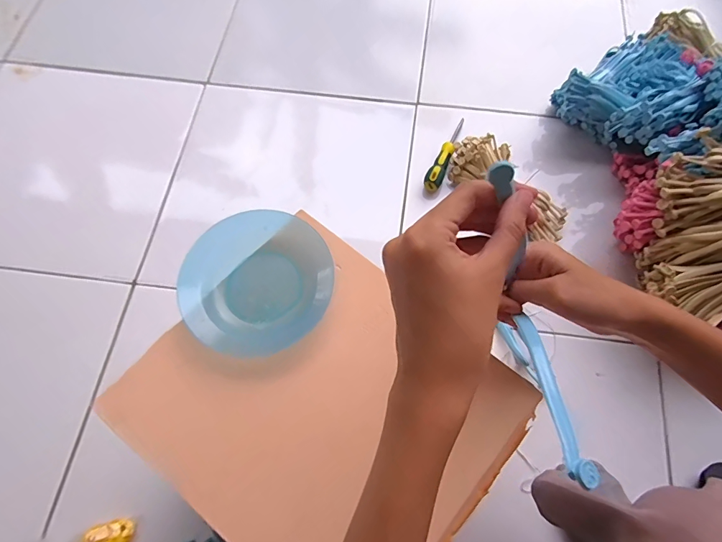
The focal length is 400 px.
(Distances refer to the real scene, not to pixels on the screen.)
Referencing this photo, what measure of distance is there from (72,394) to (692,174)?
0.957 m

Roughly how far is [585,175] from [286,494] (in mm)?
702

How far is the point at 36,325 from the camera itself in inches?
26.39

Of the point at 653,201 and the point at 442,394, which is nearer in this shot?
the point at 442,394

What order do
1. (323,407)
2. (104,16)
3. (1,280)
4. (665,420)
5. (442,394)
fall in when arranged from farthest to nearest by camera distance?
(104,16) > (1,280) > (665,420) > (323,407) > (442,394)

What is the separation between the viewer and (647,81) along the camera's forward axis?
594mm

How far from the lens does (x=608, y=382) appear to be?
1.794ft

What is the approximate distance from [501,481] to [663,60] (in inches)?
27.33

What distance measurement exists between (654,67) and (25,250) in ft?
3.810

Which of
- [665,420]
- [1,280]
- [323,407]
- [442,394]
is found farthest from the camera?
[1,280]

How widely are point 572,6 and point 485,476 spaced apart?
3.516 ft

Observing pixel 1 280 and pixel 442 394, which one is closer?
pixel 442 394

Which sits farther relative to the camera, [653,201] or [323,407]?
[653,201]

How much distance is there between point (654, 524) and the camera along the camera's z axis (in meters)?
0.226

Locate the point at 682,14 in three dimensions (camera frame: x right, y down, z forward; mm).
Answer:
(573, -455, 675)

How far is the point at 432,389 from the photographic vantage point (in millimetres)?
191

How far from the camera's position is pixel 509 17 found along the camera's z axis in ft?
3.512

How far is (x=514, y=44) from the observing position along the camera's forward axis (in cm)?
112.6

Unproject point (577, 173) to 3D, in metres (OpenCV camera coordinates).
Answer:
(0.403, -0.180, 0.717)

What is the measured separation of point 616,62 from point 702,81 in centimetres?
18.2

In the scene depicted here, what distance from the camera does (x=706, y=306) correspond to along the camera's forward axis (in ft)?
1.551

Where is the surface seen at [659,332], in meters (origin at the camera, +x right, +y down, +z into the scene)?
(0.208, 0.043, 0.265)

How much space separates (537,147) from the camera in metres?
0.747
